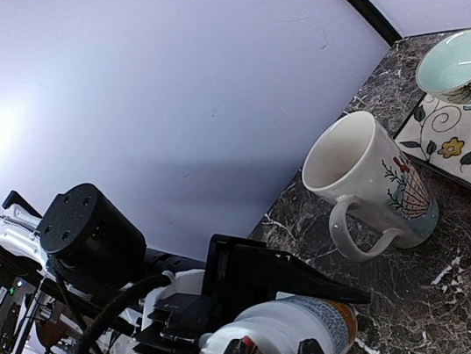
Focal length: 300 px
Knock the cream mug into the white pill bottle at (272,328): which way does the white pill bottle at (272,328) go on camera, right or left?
left
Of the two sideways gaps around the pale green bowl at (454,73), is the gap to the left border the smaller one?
no
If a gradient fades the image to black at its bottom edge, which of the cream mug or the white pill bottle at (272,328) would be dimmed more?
the white pill bottle
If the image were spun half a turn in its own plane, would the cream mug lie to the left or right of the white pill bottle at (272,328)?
left
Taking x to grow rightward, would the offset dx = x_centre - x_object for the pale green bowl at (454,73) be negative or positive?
negative
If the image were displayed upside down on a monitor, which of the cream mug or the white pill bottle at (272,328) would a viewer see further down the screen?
the cream mug
